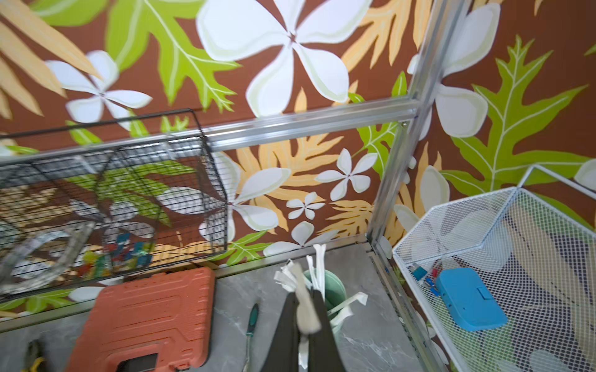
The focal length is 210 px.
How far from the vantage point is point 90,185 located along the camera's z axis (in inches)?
13.97

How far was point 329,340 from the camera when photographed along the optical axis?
0.225 feet

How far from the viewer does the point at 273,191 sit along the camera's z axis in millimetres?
460

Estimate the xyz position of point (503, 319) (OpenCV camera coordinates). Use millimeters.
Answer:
(237, 143, 238)

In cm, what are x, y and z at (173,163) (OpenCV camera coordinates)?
(-21.3, -3.6, 36.3)

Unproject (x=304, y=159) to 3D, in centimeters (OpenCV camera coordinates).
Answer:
(1.6, -4.9, 42.5)

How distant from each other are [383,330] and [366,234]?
0.249 m

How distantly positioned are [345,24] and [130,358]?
696mm

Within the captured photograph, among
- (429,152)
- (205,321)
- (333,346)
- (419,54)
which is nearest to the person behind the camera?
(333,346)

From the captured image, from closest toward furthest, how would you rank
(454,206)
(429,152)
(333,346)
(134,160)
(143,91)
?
(333,346), (454,206), (143,91), (134,160), (429,152)

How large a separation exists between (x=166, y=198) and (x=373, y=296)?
1.689 ft

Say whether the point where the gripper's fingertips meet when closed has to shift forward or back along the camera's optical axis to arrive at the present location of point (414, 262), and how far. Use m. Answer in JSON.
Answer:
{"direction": "forward", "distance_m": 0.213}

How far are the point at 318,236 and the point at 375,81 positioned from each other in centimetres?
40.9

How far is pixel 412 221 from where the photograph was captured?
48.5 cm

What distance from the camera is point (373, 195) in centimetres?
55.2

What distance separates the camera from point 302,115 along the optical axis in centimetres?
34.5

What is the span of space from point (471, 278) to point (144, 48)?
494 mm

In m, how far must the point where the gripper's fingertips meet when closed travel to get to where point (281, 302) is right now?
0.478

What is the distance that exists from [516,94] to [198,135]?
1.325 feet

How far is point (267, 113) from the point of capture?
0.343 metres

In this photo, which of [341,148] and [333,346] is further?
[341,148]

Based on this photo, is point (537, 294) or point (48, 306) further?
point (48, 306)

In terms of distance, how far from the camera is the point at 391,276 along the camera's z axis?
59.4 centimetres

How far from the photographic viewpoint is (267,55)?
29.0cm

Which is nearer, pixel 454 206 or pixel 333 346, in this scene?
pixel 333 346

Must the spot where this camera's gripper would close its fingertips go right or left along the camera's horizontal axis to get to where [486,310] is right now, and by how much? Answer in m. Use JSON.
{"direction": "right", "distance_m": 0.224}

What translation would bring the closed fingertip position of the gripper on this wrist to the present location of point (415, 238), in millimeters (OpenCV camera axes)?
(154, 15, 178)
